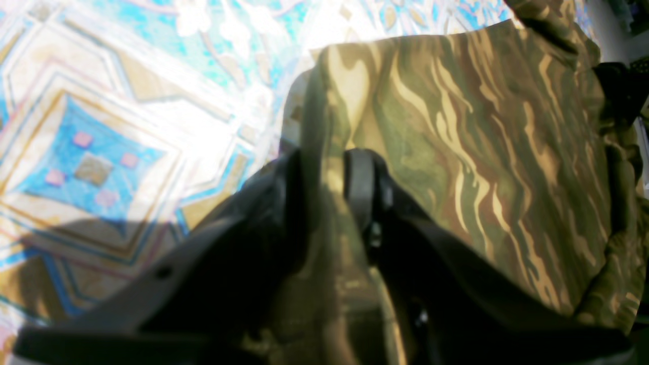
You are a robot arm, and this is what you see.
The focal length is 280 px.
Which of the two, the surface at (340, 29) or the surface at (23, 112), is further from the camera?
surface at (340, 29)
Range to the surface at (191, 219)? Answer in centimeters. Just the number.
11.6
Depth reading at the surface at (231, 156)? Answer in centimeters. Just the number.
13.0
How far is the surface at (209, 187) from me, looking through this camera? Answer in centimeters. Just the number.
12.2
